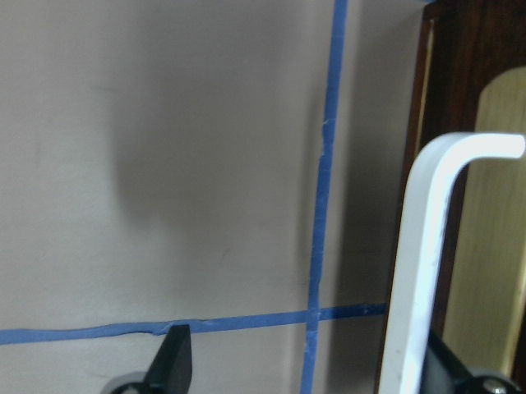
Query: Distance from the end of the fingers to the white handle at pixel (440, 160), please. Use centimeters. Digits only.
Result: 9.3
